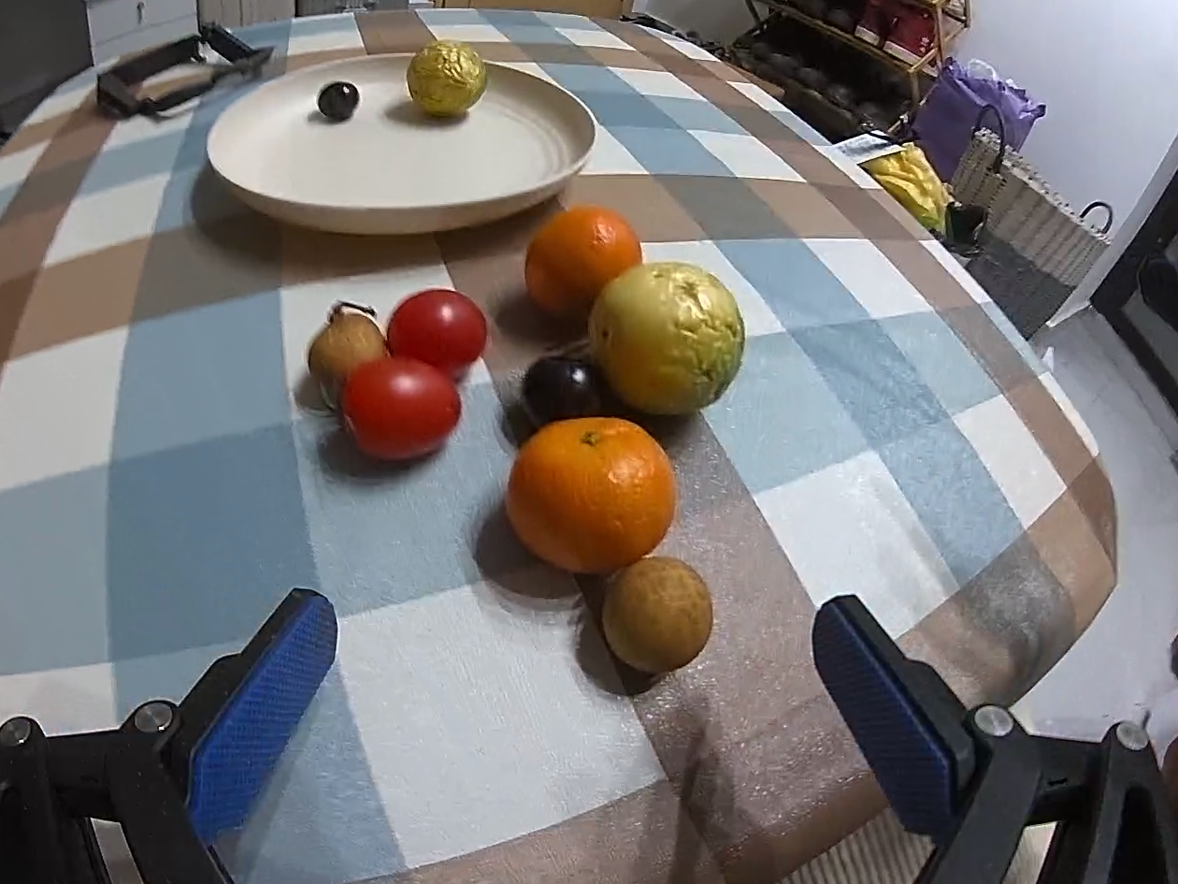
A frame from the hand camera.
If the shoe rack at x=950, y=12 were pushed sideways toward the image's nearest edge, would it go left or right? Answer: right
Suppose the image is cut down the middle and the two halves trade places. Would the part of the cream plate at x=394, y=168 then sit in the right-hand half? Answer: yes
